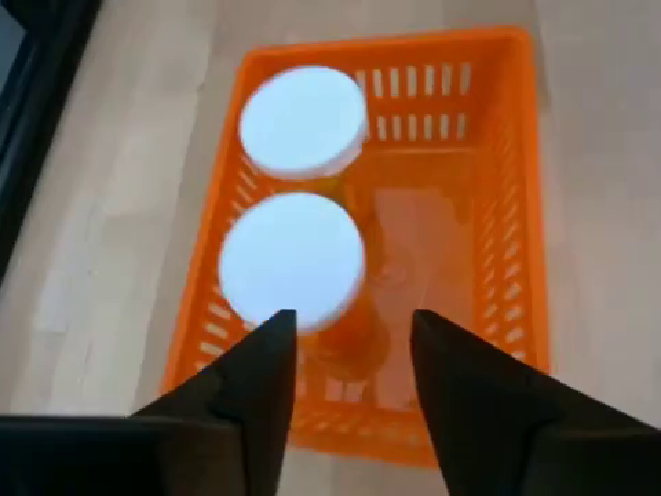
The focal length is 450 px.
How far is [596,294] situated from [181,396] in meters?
0.173

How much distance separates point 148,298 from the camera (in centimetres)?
21.4

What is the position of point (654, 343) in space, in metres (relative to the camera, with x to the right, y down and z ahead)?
(0.119, 0.035, 0.171)

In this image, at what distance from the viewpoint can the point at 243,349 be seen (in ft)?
0.260

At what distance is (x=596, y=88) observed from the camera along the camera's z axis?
0.217 meters

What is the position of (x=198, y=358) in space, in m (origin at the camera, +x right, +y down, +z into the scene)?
(-0.045, 0.038, 0.150)

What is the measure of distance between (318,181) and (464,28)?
0.151 meters

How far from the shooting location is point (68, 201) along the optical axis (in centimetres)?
24.7

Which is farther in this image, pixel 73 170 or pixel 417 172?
pixel 73 170

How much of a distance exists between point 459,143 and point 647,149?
0.078 m

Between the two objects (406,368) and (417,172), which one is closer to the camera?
(406,368)

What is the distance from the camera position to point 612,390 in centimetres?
16.7

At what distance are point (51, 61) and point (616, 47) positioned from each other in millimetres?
327

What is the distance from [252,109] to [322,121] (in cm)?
2.9

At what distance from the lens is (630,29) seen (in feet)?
0.741

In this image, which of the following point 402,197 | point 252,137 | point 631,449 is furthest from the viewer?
point 402,197

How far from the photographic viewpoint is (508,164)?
167 mm

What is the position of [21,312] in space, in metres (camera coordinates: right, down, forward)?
(-0.163, 0.034, 0.222)

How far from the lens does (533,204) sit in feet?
0.479

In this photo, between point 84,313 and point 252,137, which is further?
point 84,313

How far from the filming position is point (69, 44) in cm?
28.8

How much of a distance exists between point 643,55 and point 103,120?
0.292 m

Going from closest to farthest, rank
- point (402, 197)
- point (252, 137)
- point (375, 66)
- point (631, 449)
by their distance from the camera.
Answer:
1. point (631, 449)
2. point (252, 137)
3. point (375, 66)
4. point (402, 197)
